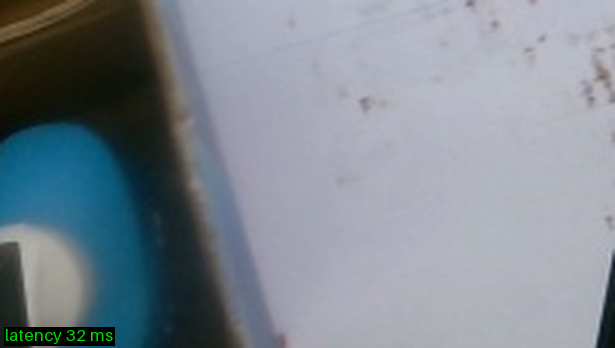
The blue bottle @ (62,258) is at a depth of 16.6 cm.
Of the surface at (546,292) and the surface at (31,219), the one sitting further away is the surface at (546,292).
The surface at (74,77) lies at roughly 25.2 cm from the camera.
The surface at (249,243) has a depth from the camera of 35.2 cm.
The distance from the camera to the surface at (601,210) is 36.4 cm.
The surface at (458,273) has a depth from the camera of 35.8 cm.
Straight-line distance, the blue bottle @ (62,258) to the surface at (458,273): 24.2 cm.
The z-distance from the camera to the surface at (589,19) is 36.8 cm.
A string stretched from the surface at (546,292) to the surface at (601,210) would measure 5.2 cm.
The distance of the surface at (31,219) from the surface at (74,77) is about 9.5 cm.
